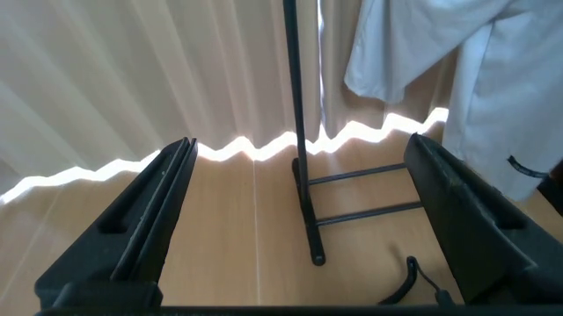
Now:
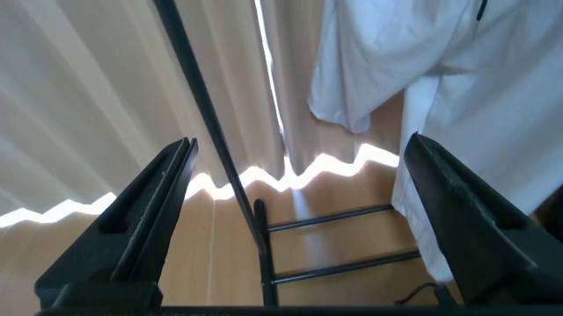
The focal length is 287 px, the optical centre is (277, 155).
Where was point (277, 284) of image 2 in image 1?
[318, 226]
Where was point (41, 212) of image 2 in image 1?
[94, 170]
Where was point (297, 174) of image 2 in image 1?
[330, 137]
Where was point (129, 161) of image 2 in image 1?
[179, 122]
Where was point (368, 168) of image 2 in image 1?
[395, 135]
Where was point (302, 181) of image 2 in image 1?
[335, 143]
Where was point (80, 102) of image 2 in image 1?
[148, 61]
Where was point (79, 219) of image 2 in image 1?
[127, 177]
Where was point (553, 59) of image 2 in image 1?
out of view
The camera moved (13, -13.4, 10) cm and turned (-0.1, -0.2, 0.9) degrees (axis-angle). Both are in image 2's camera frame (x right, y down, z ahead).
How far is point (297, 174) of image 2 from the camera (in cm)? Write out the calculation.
Match in image 1: (330, 137)
Lens distortion: small
Without the rotation = (330, 137) rotated by (0.1, 0.2, -0.9) degrees = (331, 136)
Disparity in y = 136 - 174 = -38 px
Pixels from centre = 136 - 155 = -19 px
Depth = (focal length * move down - pixels from centre * move ahead) / disparity = (287 * (-13.4) - (-19) * 10) / (-38) = (-3845.8 - (-190)) / (-38) = -3655.8 / (-38) = 96.2 cm
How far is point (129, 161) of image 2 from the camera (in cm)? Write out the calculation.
Match in image 1: (179, 122)
Lens distortion: small
Without the rotation = (179, 122) rotated by (0.1, 0.2, -0.9) degrees = (180, 123)
Disparity in x = 180 - 129 = 51 px
Pixels from centre = 180 - 277 = -97 px
Depth = (focal length * move right - pixels from centre * move ahead) / disparity = (287 * 13 - (-97) * 10) / 51 = (3731 - (-970)) / 51 = 4701 / 51 = 92.2 cm
